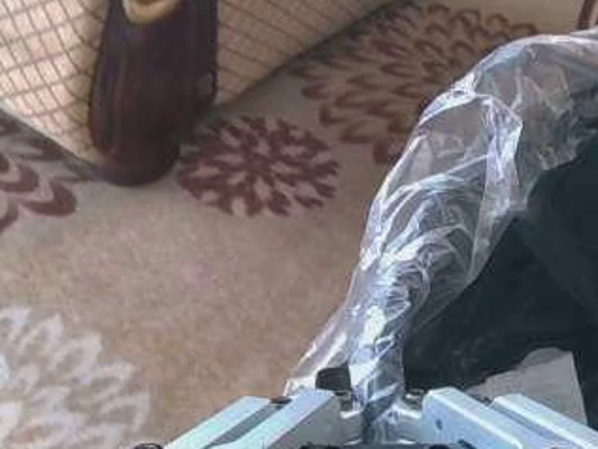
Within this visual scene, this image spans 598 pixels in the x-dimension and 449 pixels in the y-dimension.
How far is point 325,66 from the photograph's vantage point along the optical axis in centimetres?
119.6

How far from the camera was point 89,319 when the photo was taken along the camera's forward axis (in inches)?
30.24

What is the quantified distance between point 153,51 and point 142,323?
290mm

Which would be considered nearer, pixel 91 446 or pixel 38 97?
pixel 91 446

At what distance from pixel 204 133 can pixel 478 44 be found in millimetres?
567

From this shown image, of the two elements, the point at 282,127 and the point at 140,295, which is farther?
the point at 282,127

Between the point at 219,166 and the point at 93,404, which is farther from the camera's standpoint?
the point at 219,166

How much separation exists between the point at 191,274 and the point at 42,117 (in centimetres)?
24.1

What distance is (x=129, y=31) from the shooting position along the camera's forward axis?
2.522ft

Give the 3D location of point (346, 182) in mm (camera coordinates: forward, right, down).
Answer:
(983, 63, -56)

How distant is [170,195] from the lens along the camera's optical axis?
928mm

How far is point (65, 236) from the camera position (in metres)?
0.853

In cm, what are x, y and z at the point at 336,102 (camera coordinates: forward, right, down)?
(112.2, 5.7, -18.4)

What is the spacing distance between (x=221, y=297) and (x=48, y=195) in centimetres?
26.3

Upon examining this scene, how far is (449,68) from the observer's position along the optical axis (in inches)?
48.49

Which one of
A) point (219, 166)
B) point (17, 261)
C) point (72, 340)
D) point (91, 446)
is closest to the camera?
point (91, 446)

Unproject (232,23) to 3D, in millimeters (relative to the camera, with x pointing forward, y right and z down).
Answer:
(931, -82, -252)

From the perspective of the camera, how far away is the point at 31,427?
67.3 cm

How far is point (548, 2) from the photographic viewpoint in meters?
1.486

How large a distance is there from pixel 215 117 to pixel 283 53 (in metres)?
0.136

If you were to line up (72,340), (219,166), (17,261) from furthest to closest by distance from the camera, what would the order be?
(219,166)
(17,261)
(72,340)

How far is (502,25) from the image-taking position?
1.380m

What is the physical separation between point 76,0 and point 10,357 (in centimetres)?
35.8
